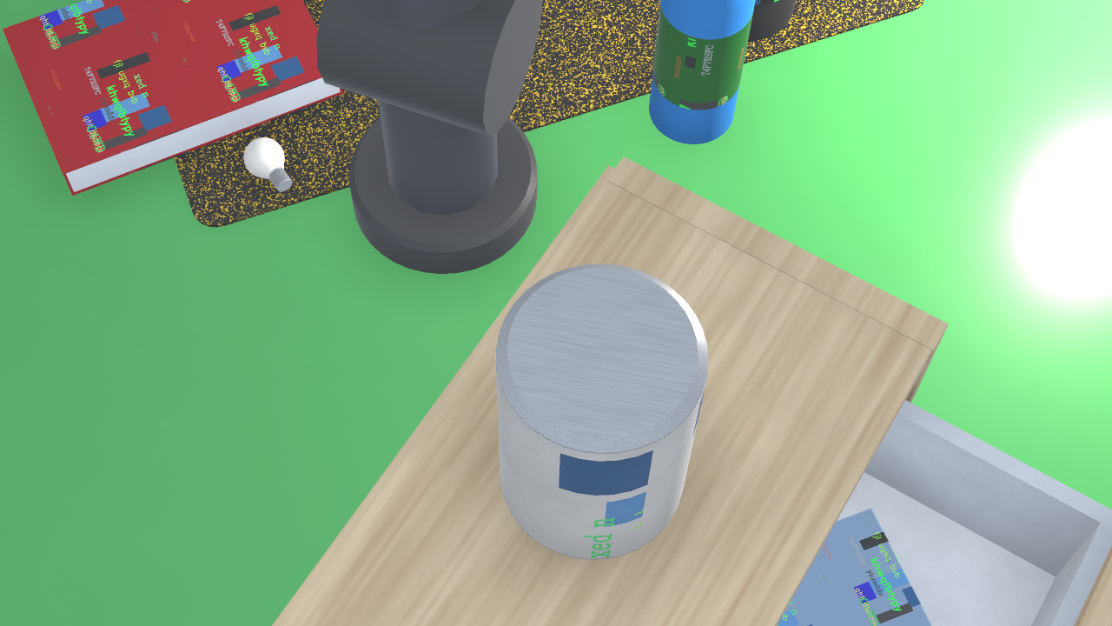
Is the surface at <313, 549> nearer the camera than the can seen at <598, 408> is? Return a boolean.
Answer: false
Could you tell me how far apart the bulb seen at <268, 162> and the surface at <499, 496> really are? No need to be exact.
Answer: That's roughly 50 cm.
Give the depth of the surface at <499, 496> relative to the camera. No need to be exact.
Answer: 65 cm or so.
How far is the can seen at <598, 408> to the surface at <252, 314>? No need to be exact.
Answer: Close to 55 cm.
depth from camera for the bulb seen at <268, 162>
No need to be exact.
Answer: It's about 108 cm away.
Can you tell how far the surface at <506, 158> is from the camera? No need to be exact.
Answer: The depth is 107 cm.
